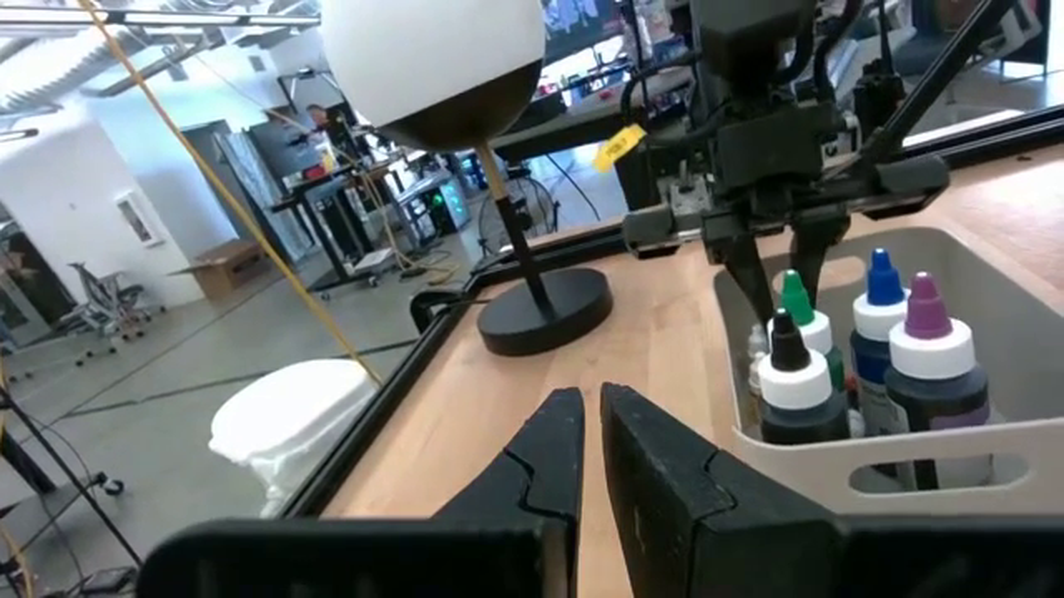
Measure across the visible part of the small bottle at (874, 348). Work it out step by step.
Real size ≈ 8.0 cm
Opposite edges: (866, 422), (886, 253)
Apparent size = √((886 - 866)² + (422 - 253)²) = 170 px
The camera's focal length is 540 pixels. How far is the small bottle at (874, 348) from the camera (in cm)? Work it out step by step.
Distance = focal length · real size / apparent size = 540 · 8.0 / 170 = 25.4 cm
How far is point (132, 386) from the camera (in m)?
4.17
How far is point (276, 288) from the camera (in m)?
5.31
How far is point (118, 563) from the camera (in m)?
2.08
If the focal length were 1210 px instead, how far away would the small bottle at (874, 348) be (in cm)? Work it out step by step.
Distance = focal length · real size / apparent size = 1210 · 8.0 / 170 = 56.9 cm
